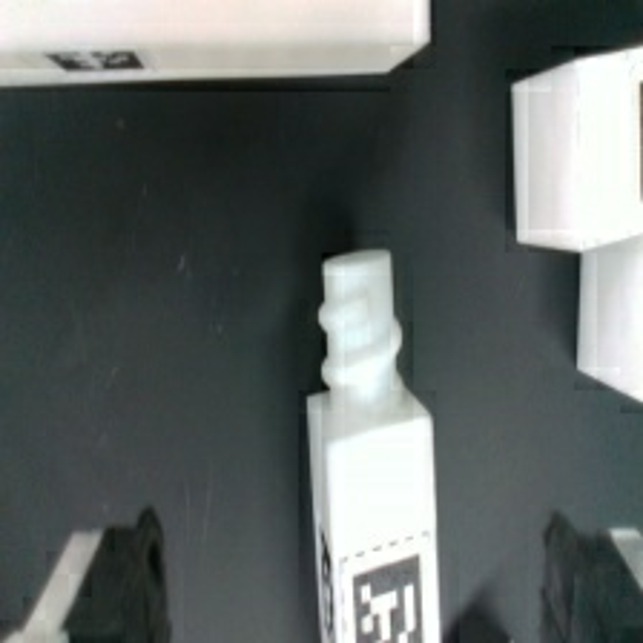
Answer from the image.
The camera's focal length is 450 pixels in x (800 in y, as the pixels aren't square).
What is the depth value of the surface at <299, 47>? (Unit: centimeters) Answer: 11.4 cm.
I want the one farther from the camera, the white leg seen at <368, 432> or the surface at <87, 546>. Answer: The white leg seen at <368, 432>.
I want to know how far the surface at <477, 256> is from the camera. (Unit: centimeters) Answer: 15.8 cm.
